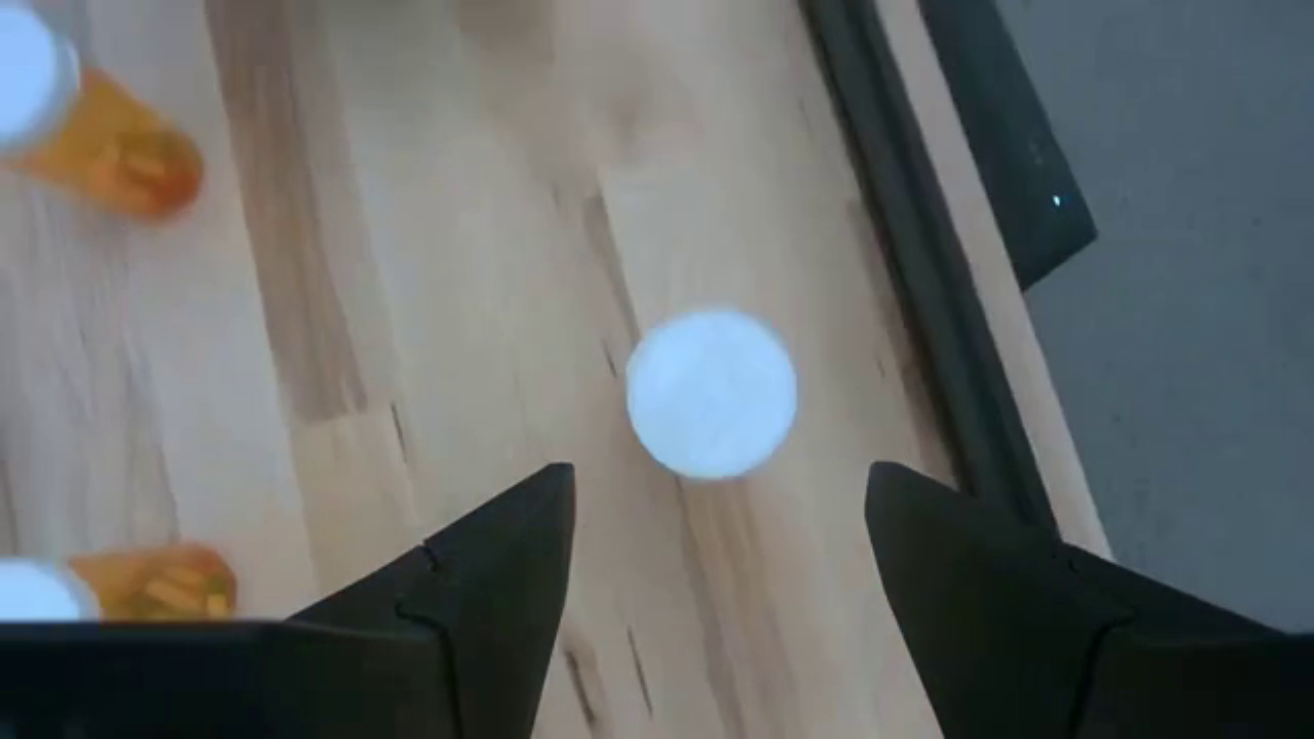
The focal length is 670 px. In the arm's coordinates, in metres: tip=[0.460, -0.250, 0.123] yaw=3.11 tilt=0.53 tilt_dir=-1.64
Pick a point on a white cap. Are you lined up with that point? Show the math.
White cap: pixel (709, 372)
Going straight down, the gripper lands at: (696, 487)
Gap right in the picture ≈ 0.003 m
Gap up in the picture ≈ 0.029 m
Picture right, in the arm's axes = (cos(yaw), sin(yaw)) = (cos(3.11), sin(3.11)) = (-1.000, 0.032)
Picture up, in the arm's axes = (-sin(yaw), cos(yaw)) = (-0.032, -1.000)
Move = gap right × picture right + gap up × picture up = 0.003 × (-1.000, 0.032) + 0.029 × (-0.032, -1.000) = (-0.004, -0.029) m
Goal = tip + move = (0.460, -0.250) + (-0.004, -0.029) = (0.456, -0.279) m
Distance to move = √((-0.004)² + (-0.029)²) = 0.029 m
Lined up (within 0.02 m)? 0.029 ≥ 0.02, so no
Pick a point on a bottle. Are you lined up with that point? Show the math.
Bottle: pixel (85, 136)
Going straight down, the gripper lands at: (696, 487)
Gap right in the picture ≈ -0.185 m
Gap up in the picture ≈ 0.104 m
Picture right, in the arm's axes = (cos(yaw), sin(yaw)) = (cos(3.11), sin(3.11)) = (-1.000, 0.032)
Picture up, in the arm's axes = (-sin(yaw), cos(yaw)) = (-0.032, -1.000)
Move = gap right × picture right + gap up × picture up = -0.185 × (-1.000, 0.032) + 0.104 × (-0.032, -1.000) = (0.182, -0.110) m
Goal = tip + move = (0.460, -0.250) + (0.182, -0.110) = (0.642, -0.360) m
Distance to move = √(0.182² + (-0.110)²) = 0.213 m
Lined up (within 0.02 m)? 0.213 ≥ 0.02, so no
